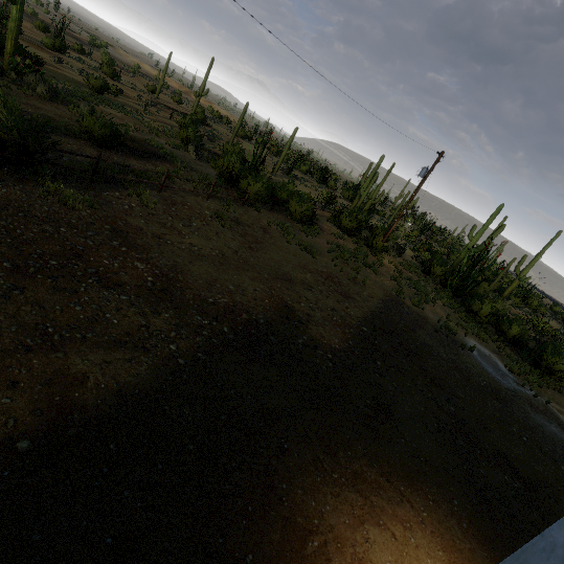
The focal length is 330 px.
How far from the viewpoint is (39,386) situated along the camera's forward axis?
167 inches

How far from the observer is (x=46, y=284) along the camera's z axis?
19.3ft

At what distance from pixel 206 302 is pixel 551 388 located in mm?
19489

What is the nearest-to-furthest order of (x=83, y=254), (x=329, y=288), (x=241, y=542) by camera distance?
(x=241, y=542) < (x=83, y=254) < (x=329, y=288)

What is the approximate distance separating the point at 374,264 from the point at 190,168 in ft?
40.8

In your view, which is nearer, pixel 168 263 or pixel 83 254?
pixel 83 254

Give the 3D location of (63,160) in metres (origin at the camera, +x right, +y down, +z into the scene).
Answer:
(-7.26, -4.07, 11.22)

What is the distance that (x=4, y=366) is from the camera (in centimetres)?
423

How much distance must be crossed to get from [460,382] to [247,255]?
8706 millimetres

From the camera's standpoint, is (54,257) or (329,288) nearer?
(54,257)

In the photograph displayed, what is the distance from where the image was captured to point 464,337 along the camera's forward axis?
17.5 meters

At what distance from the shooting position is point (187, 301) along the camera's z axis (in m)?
7.44

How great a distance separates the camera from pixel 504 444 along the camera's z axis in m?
9.38

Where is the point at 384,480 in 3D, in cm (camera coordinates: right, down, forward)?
(175, 336, 574)

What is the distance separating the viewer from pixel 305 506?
4584 mm

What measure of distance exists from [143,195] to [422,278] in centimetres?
2015

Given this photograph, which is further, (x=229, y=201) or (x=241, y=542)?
(x=229, y=201)

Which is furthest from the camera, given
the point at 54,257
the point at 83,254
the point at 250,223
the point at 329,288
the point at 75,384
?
the point at 250,223

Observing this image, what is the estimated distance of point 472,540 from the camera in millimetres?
5637

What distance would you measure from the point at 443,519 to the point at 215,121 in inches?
2900

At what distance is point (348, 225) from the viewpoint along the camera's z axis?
23230 mm

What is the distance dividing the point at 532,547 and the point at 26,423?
4864 mm

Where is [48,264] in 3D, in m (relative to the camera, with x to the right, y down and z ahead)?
(-4.37, -0.35, 6.40)
